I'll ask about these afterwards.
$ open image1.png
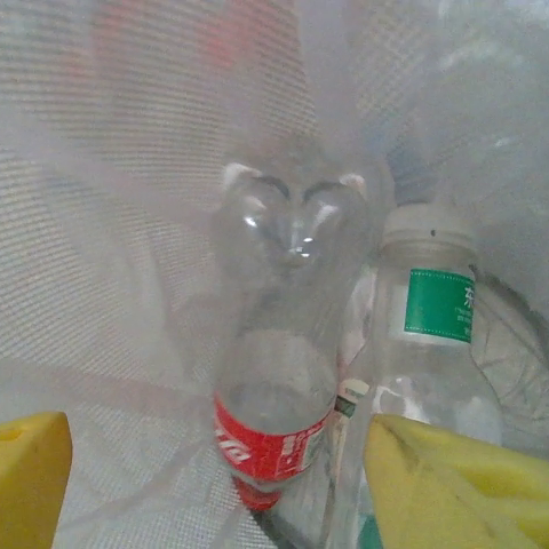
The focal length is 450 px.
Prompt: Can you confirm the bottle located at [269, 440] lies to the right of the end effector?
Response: Yes.

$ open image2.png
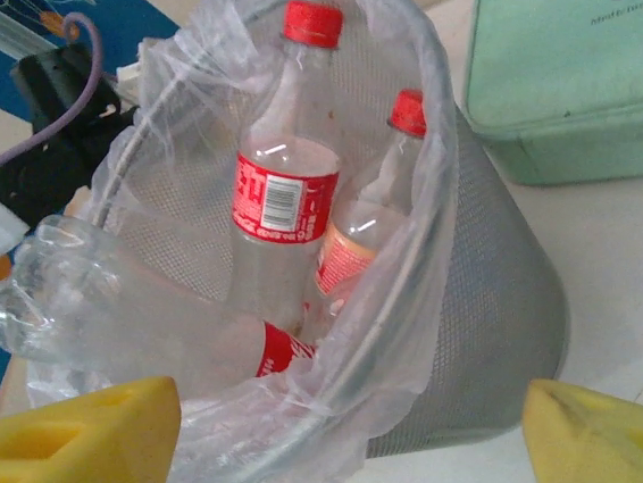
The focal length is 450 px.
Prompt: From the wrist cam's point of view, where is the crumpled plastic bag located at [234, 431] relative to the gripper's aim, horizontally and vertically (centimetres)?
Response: Left by 3.7cm / down by 4.7cm.

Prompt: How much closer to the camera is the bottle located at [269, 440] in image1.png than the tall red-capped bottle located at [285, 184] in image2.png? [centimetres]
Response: 4.0cm.

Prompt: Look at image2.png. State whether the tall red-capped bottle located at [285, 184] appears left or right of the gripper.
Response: Left.

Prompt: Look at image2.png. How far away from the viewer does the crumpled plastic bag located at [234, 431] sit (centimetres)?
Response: 14.2cm.

